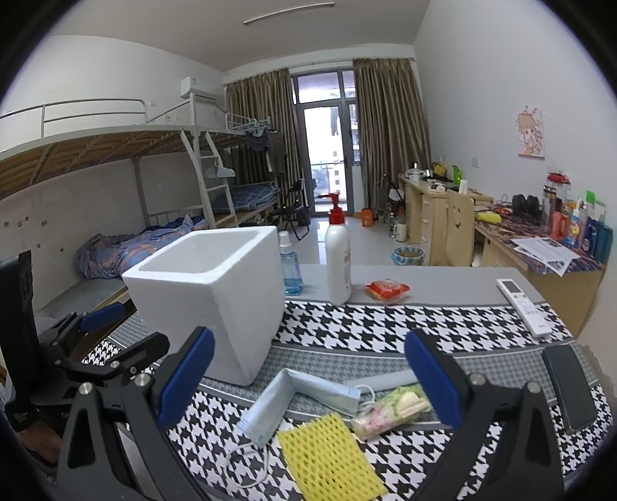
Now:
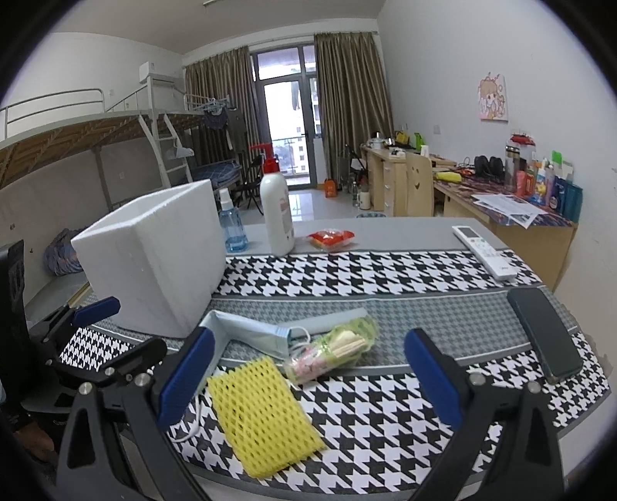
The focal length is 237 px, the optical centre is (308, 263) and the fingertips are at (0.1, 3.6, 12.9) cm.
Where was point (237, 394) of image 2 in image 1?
[308, 448]
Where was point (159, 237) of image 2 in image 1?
[231, 293]
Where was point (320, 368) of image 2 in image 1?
[387, 426]
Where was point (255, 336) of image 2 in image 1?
[327, 395]
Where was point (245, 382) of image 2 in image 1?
[316, 437]
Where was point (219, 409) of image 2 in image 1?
[290, 460]
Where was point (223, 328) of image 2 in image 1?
[291, 383]
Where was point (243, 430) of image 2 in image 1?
[315, 480]
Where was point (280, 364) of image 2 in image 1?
[347, 419]
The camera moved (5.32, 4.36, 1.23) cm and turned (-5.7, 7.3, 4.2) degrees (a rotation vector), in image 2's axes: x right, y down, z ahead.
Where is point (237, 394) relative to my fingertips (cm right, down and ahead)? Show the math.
Same point in image 1: (308, 448)
Lens distortion: too large to triangulate
Estimated depth ≈ 18.2 cm
Right of the camera ≈ -6.4 cm
Down from the camera ≈ 11.8 cm
From the fingertips = (right, down, depth) − fingertips = (-6.4, 11.8, 18.2) − (0.1, 3.6, 12.9) = (-6.5, 8.2, 5.3) cm
Between the fingers? no
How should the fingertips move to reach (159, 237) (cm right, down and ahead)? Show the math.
Same point in image 1: (231, 293)
Lens distortion: too large to triangulate
Estimated depth ≈ 20.8 cm
Right of the camera ≈ -15.5 cm
Down from the camera ≈ -2.7 cm
From the fingertips = (right, down, depth) − fingertips = (-15.5, -2.7, 20.8) − (0.1, 3.6, 12.9) = (-15.6, -6.3, 7.9) cm
Between the fingers? no
